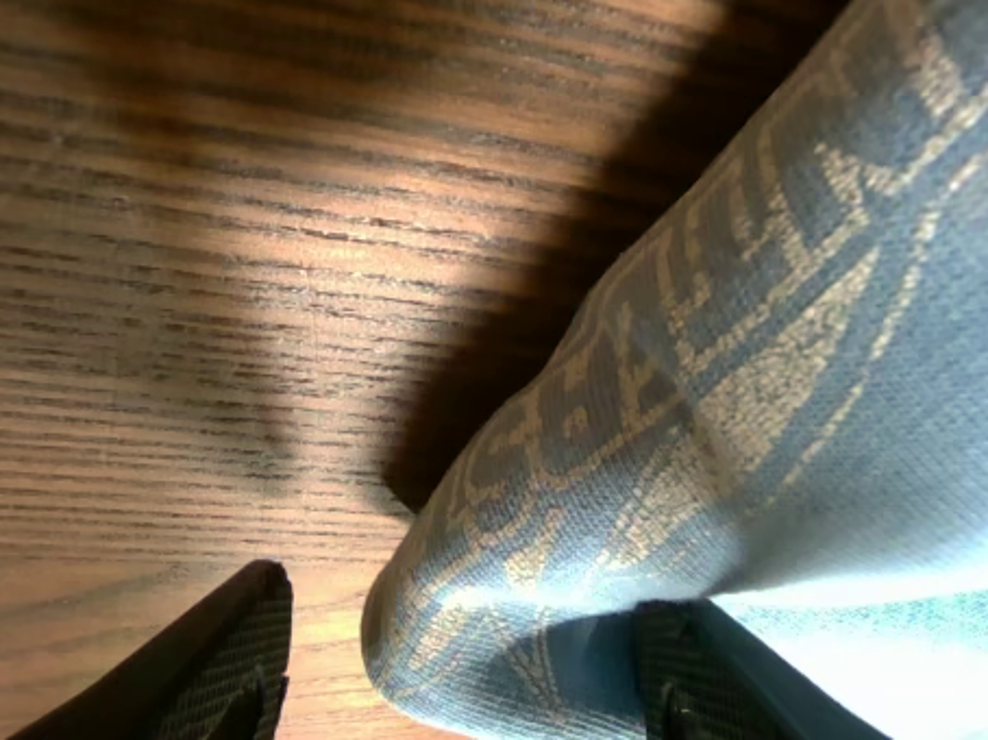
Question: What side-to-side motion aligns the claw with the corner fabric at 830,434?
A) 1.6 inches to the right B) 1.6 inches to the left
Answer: A) 1.6 inches to the right

